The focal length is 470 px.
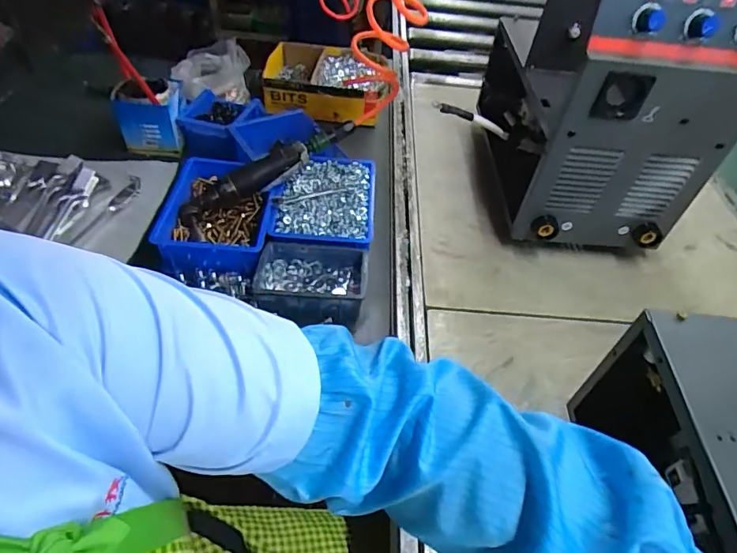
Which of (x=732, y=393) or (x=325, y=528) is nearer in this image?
(x=732, y=393)

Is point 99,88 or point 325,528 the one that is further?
point 99,88

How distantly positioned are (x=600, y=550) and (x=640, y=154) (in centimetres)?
55.1

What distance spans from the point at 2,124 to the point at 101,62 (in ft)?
1.44

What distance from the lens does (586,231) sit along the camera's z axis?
0.74 meters

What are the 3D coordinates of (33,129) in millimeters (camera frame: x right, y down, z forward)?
(-869, -380, 1225)

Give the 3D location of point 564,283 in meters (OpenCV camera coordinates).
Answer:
(0.306, 0.010, 0.736)

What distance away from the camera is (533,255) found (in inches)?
30.75

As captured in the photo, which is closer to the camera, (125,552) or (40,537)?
(40,537)

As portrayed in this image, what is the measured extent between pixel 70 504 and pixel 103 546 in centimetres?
2.2

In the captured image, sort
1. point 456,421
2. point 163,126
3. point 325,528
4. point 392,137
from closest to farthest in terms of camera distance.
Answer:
point 456,421 → point 325,528 → point 163,126 → point 392,137

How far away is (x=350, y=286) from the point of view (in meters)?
0.65

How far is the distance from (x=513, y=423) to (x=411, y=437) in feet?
0.20

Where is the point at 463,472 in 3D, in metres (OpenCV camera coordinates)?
(0.053, 0.109, 0.262)

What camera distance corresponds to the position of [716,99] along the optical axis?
57.6cm

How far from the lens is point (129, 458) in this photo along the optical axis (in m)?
0.23

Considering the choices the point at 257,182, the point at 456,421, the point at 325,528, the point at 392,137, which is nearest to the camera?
the point at 456,421

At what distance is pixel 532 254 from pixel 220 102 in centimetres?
66.7

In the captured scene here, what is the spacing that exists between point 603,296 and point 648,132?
246mm

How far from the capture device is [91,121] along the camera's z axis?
1.15 metres

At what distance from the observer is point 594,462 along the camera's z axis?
28.7cm

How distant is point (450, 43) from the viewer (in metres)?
1.51

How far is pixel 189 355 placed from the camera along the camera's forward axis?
23.2 centimetres
